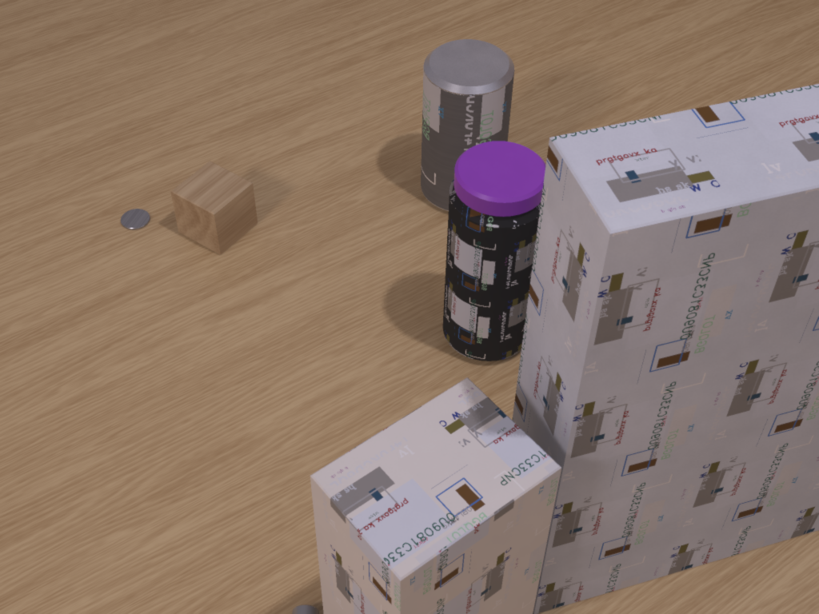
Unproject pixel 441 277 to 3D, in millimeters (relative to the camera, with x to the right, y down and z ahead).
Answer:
(24, -22, 827)

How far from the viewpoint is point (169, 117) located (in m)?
0.952

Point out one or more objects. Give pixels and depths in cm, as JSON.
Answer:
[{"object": "jar", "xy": [491, 248], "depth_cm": 68.5}, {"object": "coin", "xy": [135, 219], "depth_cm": 86.3}]

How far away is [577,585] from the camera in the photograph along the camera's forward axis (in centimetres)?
63.4

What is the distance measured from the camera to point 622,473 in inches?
21.86

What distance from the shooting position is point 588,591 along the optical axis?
0.644m

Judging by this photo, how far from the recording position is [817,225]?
1.493ft

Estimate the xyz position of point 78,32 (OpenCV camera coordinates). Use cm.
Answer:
(-30.8, -25.6, 103.5)

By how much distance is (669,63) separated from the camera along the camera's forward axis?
1.012 meters

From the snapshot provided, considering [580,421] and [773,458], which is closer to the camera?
[580,421]

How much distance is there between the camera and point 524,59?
101.4 cm

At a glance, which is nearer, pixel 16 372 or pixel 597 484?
pixel 597 484

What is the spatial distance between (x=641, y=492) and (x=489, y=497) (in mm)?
119

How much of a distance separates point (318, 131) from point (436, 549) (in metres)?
0.537

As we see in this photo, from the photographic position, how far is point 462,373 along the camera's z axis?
765 mm

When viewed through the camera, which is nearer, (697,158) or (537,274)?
(697,158)

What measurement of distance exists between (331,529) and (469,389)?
93mm

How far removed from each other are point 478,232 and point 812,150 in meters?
0.259
